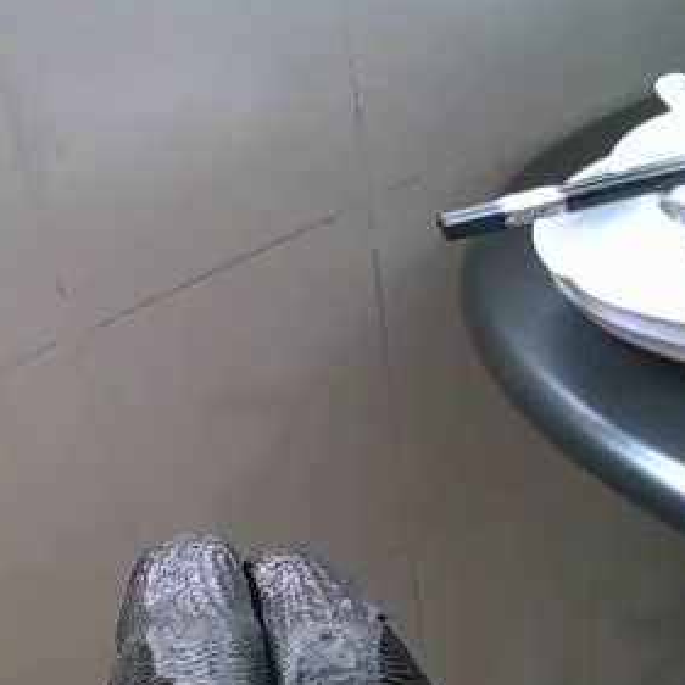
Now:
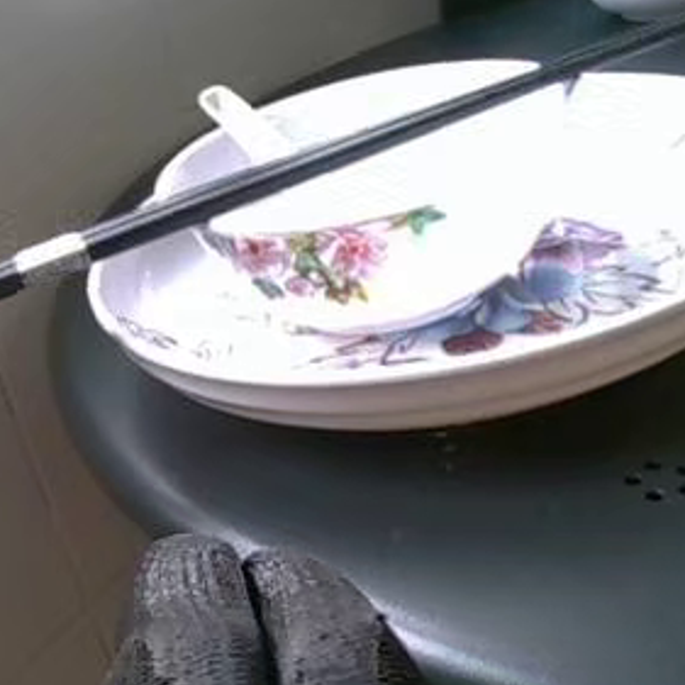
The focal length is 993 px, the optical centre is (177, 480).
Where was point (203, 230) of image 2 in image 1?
[664, 196]
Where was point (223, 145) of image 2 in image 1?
[679, 123]
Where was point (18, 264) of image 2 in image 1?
[502, 206]
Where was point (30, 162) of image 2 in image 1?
[450, 128]
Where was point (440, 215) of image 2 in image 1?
out of view
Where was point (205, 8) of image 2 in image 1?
out of view
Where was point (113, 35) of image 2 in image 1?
[546, 18]
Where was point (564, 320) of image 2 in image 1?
out of view
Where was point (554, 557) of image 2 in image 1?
out of view
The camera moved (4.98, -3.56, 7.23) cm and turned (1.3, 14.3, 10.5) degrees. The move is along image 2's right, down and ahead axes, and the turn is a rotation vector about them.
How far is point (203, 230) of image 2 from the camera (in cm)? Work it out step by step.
Match in image 1: (664, 196)
Lens distortion: small
Without the rotation = (664, 196) rotated by (-1.3, -14.3, -10.5) degrees = (333, 186)
Disparity in x = 333 - 203 = 130 px
Pixels from centre = 333 - 177 = 156 px
Depth = (focal length * move right - pixels from centre * move ahead) / disparity = (993 * 4.98 - 156 * 7.23) / 130 = (4945.14 - 1127.88) / 130 = 3817.26 / 130 = 29.4 cm
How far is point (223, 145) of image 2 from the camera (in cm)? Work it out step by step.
Match in image 1: (679, 123)
Lens distortion: small
Without the rotation = (679, 123) rotated by (-1.3, -14.3, -10.5) degrees = (333, 119)
Disparity in x = 333 - 223 = 110 px
Pixels from centre = 333 - 177 = 156 px
Depth = (focal length * move right - pixels from centre * move ahead) / disparity = (993 * 4.98 - 156 * 7.23) / 110 = (4945.14 - 1127.88) / 110 = 3817.26 / 110 = 34.7 cm
